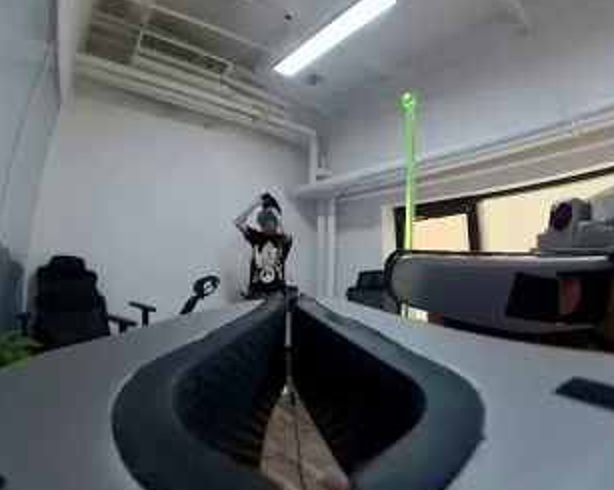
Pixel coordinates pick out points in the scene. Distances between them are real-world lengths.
<question>From the point at <441, 157>, how far is the point at <227, 129>? Tell me briefly.</question>
<answer>Roughly 2.28 m.</answer>
<question>From the point at <29, 189>, how far is the point at <189, 243>? Tell me briefly.</question>
<answer>Roughly 1.56 m.</answer>
<question>From the point at <243, 275>, how far is the point at <181, 71>? Tell me briefly.</question>
<answer>Roughly 2.18 m.</answer>
<question>camera to the point at <29, 189> distance pls
Tell me briefly.</question>
<answer>About 1.54 m from the camera.</answer>
